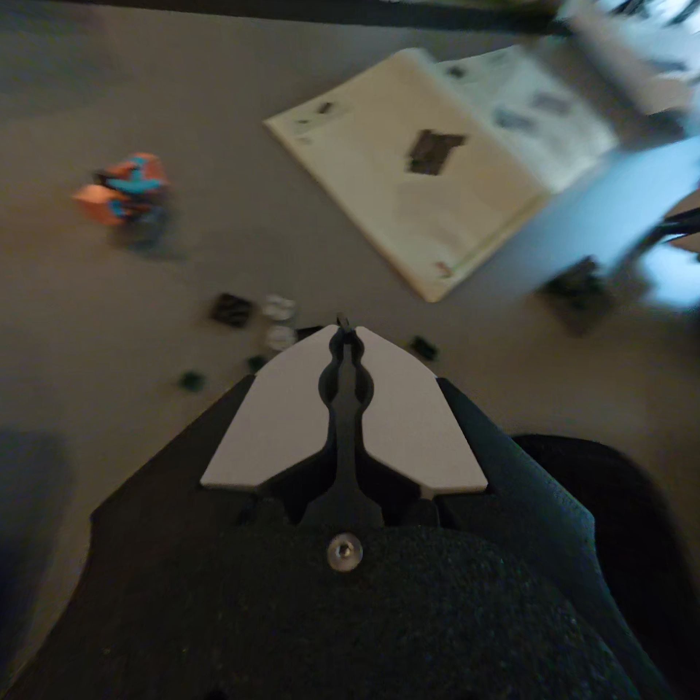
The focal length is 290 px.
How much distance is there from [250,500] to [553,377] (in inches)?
8.59

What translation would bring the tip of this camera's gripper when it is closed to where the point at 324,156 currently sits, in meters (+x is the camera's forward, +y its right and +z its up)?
(0.069, -0.017, 0.131)

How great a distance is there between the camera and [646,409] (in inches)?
8.65

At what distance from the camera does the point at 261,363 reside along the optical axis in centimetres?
15.0

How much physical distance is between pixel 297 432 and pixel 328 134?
23.2cm

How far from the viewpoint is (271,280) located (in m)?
0.171

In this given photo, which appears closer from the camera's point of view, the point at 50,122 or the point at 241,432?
the point at 241,432

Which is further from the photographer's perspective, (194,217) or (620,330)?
(620,330)

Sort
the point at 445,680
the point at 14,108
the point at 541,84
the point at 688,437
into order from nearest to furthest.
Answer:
the point at 445,680 → the point at 14,108 → the point at 688,437 → the point at 541,84

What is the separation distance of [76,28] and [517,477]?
0.345 meters

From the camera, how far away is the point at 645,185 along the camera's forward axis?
347 millimetres

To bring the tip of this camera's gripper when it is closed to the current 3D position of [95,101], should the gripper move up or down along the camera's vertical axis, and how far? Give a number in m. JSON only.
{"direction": "up", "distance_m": 0.141}

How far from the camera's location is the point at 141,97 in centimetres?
18.8

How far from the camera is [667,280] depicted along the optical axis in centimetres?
28.9

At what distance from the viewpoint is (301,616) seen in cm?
4.2

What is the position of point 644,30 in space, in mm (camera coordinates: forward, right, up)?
(746, 747, 813)

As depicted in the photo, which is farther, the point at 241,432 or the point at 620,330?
the point at 620,330

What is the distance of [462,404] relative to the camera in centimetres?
8.5

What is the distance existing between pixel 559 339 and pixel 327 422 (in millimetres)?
217

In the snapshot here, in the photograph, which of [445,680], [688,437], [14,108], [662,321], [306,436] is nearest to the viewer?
[445,680]

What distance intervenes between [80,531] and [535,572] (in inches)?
5.96

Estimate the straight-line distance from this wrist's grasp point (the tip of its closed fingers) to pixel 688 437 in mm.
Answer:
279

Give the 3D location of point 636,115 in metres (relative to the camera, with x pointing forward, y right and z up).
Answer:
(0.414, 0.405, 0.331)

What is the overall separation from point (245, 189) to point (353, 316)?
4.21 inches

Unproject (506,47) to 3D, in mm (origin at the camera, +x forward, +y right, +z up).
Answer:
(371, 198, 383)

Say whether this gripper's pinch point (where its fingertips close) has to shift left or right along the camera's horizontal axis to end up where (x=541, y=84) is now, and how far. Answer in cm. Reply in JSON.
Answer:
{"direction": "right", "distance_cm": 23.4}

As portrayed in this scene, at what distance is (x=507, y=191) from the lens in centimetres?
23.6
